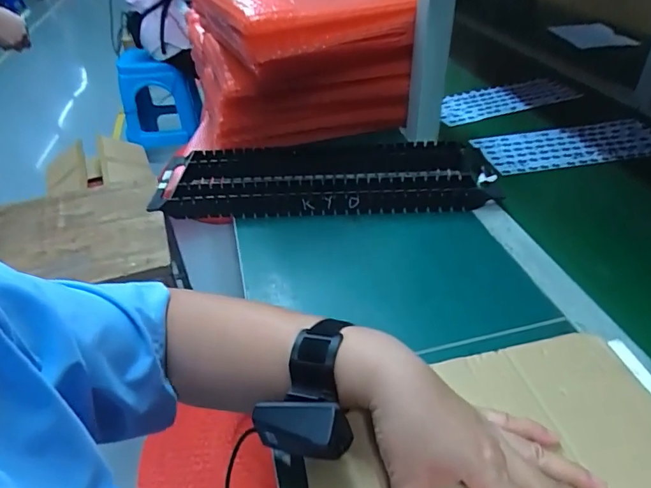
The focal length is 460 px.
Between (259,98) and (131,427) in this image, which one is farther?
(259,98)

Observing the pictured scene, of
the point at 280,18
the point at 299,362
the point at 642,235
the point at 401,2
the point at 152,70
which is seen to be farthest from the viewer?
the point at 152,70

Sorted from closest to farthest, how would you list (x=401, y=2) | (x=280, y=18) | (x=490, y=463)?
(x=490, y=463) < (x=280, y=18) < (x=401, y=2)

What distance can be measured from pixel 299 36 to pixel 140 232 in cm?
65.9

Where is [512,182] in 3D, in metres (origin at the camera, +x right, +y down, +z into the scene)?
(0.286, -0.094, 0.703)

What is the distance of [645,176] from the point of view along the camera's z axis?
2.396 ft

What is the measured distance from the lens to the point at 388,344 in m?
0.33

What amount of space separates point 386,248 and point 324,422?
0.33m

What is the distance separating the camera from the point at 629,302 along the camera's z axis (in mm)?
848

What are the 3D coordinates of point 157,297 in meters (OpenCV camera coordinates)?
(-0.136, 0.044, 0.372)

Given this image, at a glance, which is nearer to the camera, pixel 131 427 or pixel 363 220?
pixel 131 427

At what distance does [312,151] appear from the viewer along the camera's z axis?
2.253ft

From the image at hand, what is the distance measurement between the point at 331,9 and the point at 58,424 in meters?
0.58

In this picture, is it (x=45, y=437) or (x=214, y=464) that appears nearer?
(x=45, y=437)

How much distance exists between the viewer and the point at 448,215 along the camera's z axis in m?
0.60

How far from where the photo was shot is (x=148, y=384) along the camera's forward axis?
339mm

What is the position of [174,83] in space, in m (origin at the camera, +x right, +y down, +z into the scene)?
(-0.699, -0.745, 2.124)

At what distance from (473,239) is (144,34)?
79.01 inches

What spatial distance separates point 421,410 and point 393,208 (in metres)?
0.33

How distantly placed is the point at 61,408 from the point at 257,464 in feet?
2.30

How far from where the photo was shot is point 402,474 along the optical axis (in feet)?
0.97

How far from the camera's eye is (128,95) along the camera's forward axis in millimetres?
2303

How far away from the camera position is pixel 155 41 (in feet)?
6.75
